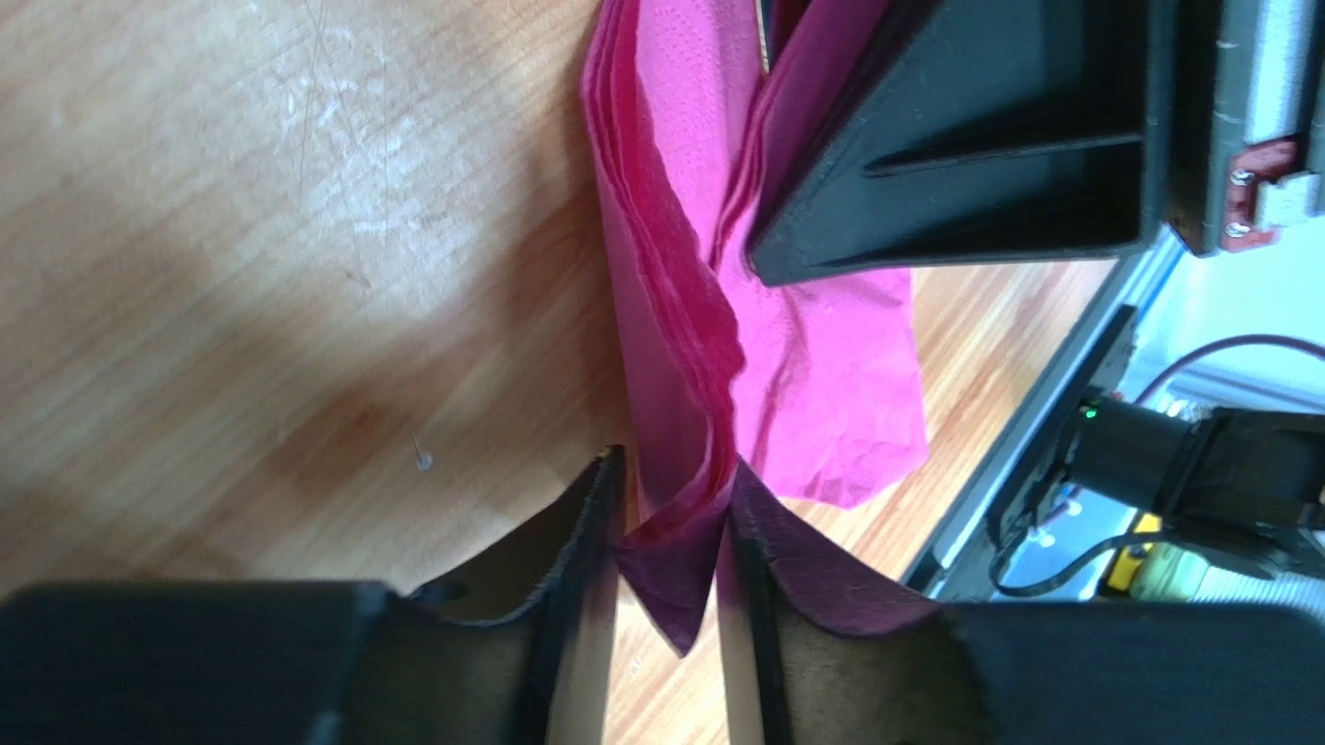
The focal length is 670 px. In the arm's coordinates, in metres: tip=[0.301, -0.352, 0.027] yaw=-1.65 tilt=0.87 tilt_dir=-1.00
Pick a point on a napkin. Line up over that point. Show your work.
Napkin: at (807, 357)
Spot straight below the gripper: (622, 439)
Error right in the picture ≈ 0.059 m
Error up in the picture ≈ 0.009 m
Picture right, in the arm's axes = (cos(yaw), sin(yaw)) = (cos(-1.65), sin(-1.65)) = (-0.079, -0.997)
Picture up, in the arm's axes = (-sin(yaw), cos(yaw)) = (0.997, -0.079)
Move = error right × picture right + error up × picture up = 0.059 × (-0.079, -0.997) + 0.009 × (0.997, -0.079) = (0.004, -0.060) m
Goal = tip + move = (0.301, -0.352) + (0.004, -0.060) = (0.305, -0.412) m
Length of the move = √(0.004² + (-0.060)²) = 0.060 m
Already lined up (within 0.02 m)? 0.060 ≥ 0.02, so no
